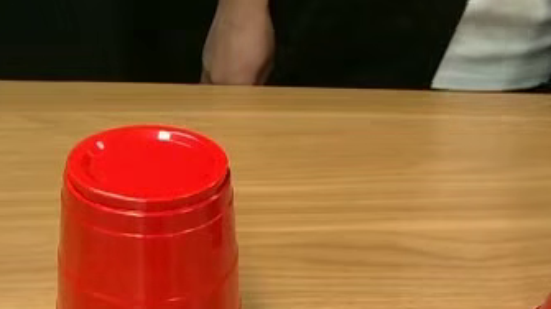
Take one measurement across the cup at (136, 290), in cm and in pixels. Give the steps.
Physical size ≈ 7.2 cm
Edges: (58, 290), (239, 290)
Apparent size = 239 - 58 = 181 px
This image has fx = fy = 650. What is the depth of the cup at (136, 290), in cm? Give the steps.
Depth = focal length × physical size / apparent size = 650 × 7.2 / 181 = 25.9 cm
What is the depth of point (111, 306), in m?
0.236
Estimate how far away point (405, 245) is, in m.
0.407
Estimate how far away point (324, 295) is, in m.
0.361
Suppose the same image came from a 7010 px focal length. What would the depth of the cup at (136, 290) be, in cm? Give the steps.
Depth = focal length × physical size / apparent size = 7010 × 7.2 / 181 = 278.9 cm
